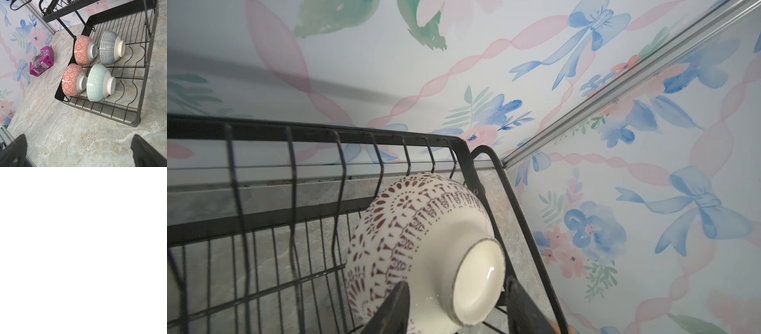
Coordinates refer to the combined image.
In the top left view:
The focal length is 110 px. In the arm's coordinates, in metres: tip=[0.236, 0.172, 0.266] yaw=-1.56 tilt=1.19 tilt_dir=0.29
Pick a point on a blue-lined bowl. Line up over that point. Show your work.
Blue-lined bowl: at (110, 46)
Going straight down, the gripper lands at: (140, 157)
Error right in the image ≈ 0.009 m (measured in the arm's xy plane; from this camera angle, the point appears left of the landing spot)
Error up in the image ≈ 0.264 m
Image right, in the arm's axes = (cos(yaw), sin(yaw)) = (cos(-1.56), sin(-1.56)) = (0.011, -1.000)
Image up, in the arm's axes = (-sin(yaw), cos(yaw)) = (1.000, 0.011)
Move = error right · image right + error up · image up = 0.009 · (0.011, -1.000) + 0.264 · (1.000, 0.011) = (0.264, -0.006) m
Target = tip + move = (0.236, 0.172) + (0.264, -0.006) = (0.500, 0.166) m
Distance to move = √(0.264² + (-0.006)²) = 0.264 m
Lined up before the move (within 0.02 m)? 0.264 ≥ 0.02, so no
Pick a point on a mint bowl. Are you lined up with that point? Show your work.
Mint bowl: at (98, 83)
Going straight down, the gripper lands at: (140, 157)
Error right in the image ≈ -0.043 m
Error up in the image ≈ 0.155 m
Image right, in the arm's axes = (cos(yaw), sin(yaw)) = (cos(-1.56), sin(-1.56)) = (0.011, -1.000)
Image up, in the arm's axes = (-sin(yaw), cos(yaw)) = (1.000, 0.011)
Move = error right · image right + error up · image up = -0.043 · (0.011, -1.000) + 0.155 · (1.000, 0.011) = (0.155, 0.045) m
Target = tip + move = (0.236, 0.172) + (0.155, 0.045) = (0.391, 0.217) m
Distance to move = √(0.155² + 0.045²) = 0.161 m
Lined up (within 0.02 m)? 0.161 ≥ 0.02, so no
